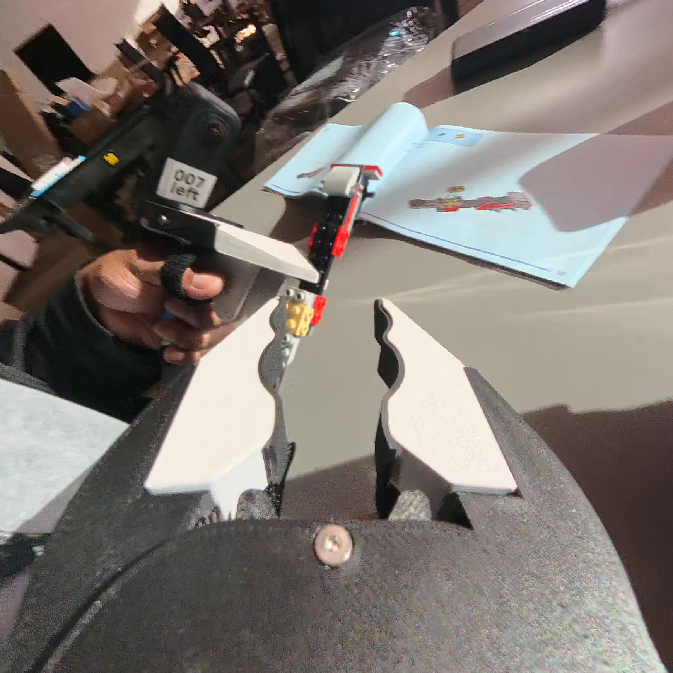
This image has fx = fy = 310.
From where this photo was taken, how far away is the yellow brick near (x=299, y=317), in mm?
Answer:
I'd estimate 168 mm.
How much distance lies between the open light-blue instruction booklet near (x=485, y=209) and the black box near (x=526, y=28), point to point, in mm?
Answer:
Close to 215 mm.
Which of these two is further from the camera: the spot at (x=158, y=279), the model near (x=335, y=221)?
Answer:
That's the spot at (x=158, y=279).
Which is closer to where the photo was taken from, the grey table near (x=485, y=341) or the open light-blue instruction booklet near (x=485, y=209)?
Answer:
It's the grey table.
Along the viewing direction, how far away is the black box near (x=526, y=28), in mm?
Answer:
The camera is 289 mm from the black box near (x=526, y=28).
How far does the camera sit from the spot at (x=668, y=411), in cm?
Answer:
Looks like 13.3 cm.
